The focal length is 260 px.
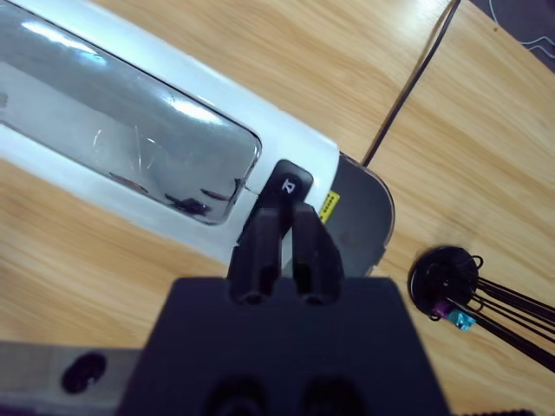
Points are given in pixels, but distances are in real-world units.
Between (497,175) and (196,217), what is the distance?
44.3 centimetres

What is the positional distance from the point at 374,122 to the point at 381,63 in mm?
75

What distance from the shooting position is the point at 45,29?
0.345 feet

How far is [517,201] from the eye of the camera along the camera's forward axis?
388mm

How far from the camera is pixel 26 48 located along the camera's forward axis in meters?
0.103

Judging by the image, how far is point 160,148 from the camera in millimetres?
115

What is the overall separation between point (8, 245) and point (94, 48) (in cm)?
35.2

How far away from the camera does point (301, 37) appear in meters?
0.320

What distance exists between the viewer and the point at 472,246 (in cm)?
39.0

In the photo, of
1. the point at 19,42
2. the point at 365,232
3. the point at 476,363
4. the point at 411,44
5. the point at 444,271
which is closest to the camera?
the point at 19,42

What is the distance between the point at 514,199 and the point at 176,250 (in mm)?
501

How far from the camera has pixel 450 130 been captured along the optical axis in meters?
0.359

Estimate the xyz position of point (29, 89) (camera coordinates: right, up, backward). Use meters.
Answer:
(-0.109, 0.055, -0.105)

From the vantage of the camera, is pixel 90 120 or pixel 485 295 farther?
pixel 485 295

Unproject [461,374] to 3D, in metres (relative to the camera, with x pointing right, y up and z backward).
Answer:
(0.295, -0.258, -0.422)

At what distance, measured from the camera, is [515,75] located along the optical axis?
0.359 m
